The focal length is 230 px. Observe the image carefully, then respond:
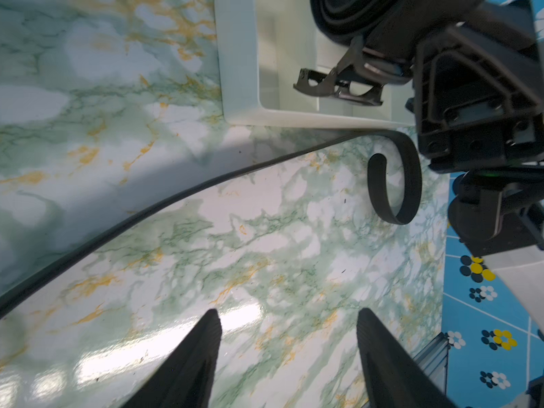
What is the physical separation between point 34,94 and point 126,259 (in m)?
0.124

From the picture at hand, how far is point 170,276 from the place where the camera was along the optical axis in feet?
0.719

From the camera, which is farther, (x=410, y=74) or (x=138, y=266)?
(x=138, y=266)

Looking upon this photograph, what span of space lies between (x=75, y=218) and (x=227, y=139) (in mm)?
138

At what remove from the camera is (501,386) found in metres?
0.602

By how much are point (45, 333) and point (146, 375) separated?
0.278ft

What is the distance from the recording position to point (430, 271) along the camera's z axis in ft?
1.940

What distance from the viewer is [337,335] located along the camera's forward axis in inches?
14.64

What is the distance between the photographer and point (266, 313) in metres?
0.286

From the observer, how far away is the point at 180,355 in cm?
7.2

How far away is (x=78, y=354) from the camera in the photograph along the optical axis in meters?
0.187

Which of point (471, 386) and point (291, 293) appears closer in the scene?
point (291, 293)

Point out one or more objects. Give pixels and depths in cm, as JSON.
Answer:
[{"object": "storage roll", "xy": [347, 19], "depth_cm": 12.1}]

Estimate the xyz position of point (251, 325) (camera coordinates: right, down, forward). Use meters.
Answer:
(-0.023, 0.131, 0.274)

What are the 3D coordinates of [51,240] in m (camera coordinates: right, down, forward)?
(-0.154, 0.024, 0.171)

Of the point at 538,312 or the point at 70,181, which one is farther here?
the point at 538,312

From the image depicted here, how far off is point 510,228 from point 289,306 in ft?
0.817

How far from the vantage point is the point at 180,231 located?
0.722 ft
